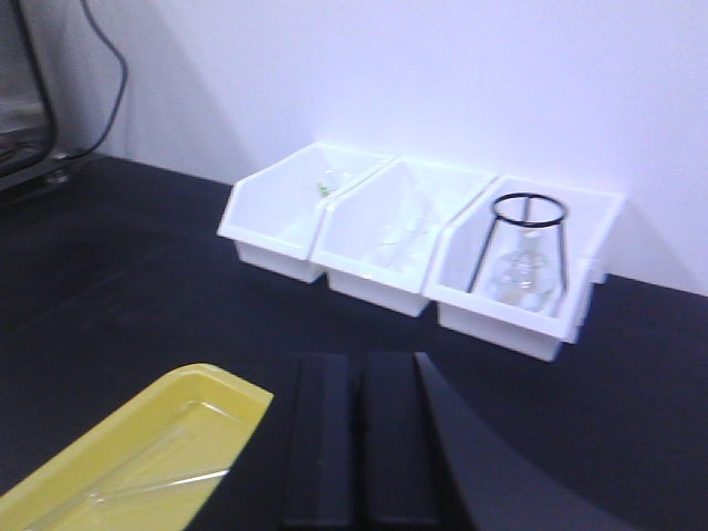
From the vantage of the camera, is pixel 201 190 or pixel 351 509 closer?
pixel 351 509

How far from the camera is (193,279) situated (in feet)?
2.52

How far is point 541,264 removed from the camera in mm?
635

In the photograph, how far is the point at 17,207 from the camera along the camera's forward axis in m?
1.01

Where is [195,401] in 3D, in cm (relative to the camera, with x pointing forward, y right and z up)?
(55.6, -16.1, -15.3)

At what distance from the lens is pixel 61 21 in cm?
111.6

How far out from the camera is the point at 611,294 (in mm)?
686

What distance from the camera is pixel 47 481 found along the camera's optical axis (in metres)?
0.45

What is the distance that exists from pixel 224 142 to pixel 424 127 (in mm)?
415

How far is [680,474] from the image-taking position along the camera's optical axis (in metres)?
0.46

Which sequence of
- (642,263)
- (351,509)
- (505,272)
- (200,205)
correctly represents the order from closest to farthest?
(351,509) < (505,272) < (642,263) < (200,205)

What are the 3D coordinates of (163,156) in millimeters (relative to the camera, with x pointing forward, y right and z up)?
(1132, -395, 190)

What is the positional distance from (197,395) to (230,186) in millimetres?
568

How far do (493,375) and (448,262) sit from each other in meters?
0.13

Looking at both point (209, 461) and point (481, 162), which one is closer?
point (209, 461)

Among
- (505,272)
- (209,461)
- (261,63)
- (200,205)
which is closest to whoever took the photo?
(209,461)

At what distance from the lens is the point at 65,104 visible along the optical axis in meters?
1.23

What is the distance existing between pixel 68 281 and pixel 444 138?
1.860 feet

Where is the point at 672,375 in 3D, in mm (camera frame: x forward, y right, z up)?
(562, 320, -128)

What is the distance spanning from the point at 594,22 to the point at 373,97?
30.7cm

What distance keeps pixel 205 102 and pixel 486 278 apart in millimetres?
622

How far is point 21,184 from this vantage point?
1051 millimetres

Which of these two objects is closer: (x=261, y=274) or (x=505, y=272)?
(x=505, y=272)
